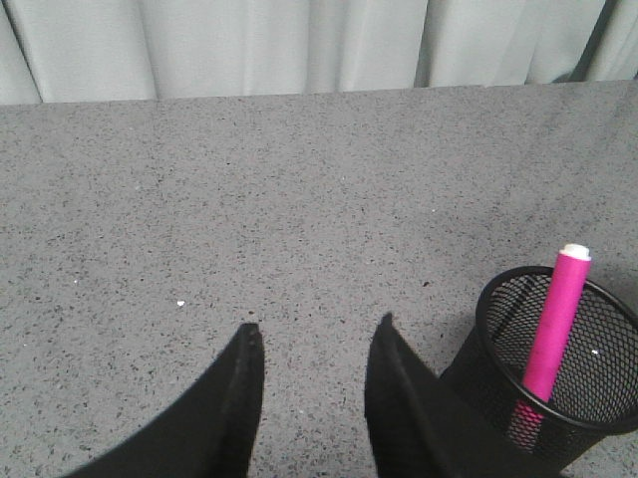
**Can you tell how far the spot at pixel [133, 73] is from the camera? Roughly is fine.**
469mm

**nearer the camera? the spot at pixel [550, 300] or the spot at pixel [164, 224]**
the spot at pixel [550, 300]

**I want to know how far the spot at pixel [174, 119] is from the camera. Roughly is fine.**
475mm

